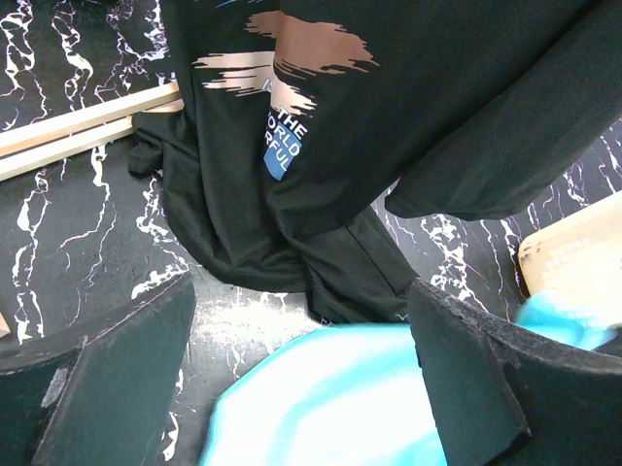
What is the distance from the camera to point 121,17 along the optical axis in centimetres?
44.8

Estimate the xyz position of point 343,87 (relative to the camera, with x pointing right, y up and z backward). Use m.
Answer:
(0.030, 0.112, -0.287)

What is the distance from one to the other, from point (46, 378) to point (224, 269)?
0.292 m

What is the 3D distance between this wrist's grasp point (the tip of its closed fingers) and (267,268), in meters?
0.230

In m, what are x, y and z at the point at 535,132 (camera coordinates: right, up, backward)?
(0.135, 0.060, -0.221)

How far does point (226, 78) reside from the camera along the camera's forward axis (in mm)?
371

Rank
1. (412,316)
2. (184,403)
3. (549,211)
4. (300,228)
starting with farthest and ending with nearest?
1. (549,211)
2. (300,228)
3. (184,403)
4. (412,316)

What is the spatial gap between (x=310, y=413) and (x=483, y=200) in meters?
0.208

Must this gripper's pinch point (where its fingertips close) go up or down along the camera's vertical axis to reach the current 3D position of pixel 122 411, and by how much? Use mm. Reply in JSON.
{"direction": "down", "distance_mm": 23}

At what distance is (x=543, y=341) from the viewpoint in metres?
0.084

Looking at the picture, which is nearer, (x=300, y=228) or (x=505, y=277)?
(x=300, y=228)

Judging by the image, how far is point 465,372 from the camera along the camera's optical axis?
94 mm

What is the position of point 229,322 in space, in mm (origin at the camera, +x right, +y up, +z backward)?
(-70, -82, -357)

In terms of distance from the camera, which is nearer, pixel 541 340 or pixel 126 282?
pixel 541 340

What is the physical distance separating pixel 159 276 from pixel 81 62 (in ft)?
0.846

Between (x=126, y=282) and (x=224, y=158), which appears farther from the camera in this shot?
(x=224, y=158)

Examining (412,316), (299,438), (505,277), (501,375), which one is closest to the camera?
(501,375)

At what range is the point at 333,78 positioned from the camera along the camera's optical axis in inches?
11.26

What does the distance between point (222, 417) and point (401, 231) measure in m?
0.283

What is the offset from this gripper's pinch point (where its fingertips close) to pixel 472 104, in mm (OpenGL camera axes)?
(108, 102, -89)

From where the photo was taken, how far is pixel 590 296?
393 mm

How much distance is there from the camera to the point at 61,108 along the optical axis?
38.5 cm

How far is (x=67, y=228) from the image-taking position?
0.345 metres

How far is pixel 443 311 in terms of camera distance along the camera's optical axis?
10.9 centimetres

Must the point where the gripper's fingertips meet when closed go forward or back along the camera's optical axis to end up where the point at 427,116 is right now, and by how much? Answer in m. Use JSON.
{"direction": "forward", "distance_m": 0.110}

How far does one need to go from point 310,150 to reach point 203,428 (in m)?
0.254

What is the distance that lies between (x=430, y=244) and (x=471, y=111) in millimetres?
241
